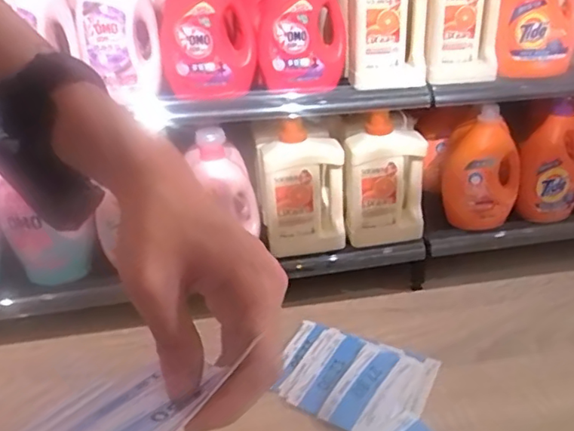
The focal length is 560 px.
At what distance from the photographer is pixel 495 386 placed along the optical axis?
423mm

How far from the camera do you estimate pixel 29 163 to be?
333mm

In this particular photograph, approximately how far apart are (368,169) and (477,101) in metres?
0.30

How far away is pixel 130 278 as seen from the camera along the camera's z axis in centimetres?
26.8

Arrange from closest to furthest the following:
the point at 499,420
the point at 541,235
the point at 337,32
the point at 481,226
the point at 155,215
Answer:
the point at 155,215
the point at 499,420
the point at 337,32
the point at 481,226
the point at 541,235

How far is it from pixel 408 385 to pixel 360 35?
954 mm

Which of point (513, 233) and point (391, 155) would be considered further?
point (513, 233)

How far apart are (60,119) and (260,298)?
0.15 meters

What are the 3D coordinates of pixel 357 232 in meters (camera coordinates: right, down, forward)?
(0.174, 0.043, 1.380)

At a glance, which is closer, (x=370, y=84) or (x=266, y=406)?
(x=266, y=406)

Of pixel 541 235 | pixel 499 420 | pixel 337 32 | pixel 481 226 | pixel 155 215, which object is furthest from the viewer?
pixel 541 235

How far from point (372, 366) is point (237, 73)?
875mm

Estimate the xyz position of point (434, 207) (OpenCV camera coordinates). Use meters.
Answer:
(0.413, -0.021, 1.554)

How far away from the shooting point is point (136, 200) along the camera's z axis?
0.28 m

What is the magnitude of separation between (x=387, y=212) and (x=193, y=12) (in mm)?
642

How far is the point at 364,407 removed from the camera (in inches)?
15.96

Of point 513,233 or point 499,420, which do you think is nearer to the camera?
point 499,420

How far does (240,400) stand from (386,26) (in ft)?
3.65

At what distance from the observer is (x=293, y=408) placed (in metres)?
0.41

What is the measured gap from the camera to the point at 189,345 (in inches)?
10.44

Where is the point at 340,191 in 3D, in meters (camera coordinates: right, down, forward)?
(0.132, -0.059, 1.374)

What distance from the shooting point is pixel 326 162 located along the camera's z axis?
4.338 feet

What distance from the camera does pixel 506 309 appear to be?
0.49 m
